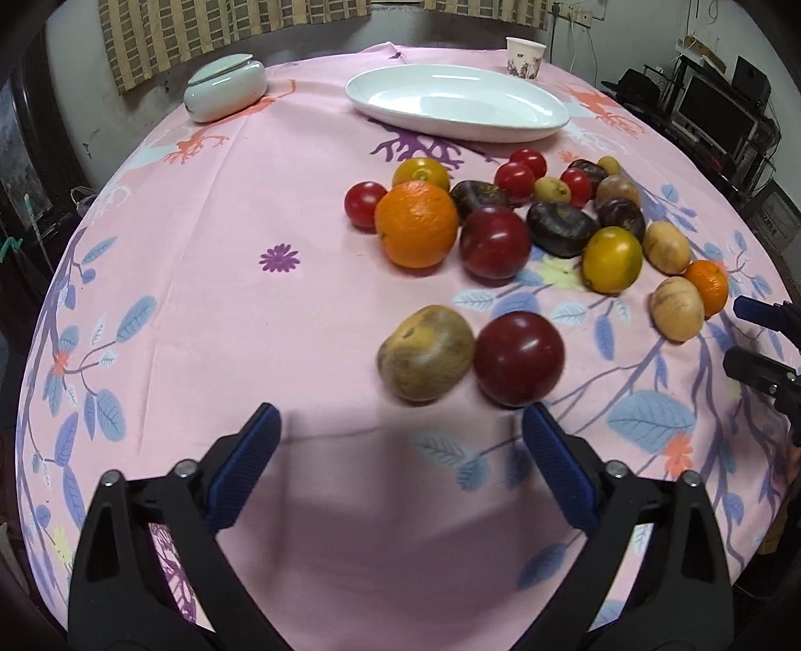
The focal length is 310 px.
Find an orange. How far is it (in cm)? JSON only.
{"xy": [415, 216], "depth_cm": 14.1}
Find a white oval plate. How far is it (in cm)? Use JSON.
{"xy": [460, 102], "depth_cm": 29.7}
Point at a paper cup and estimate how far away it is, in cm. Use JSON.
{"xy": [524, 68], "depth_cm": 36.2}
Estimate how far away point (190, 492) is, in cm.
5.6
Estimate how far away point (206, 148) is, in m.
0.26
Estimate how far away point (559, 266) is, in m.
0.17
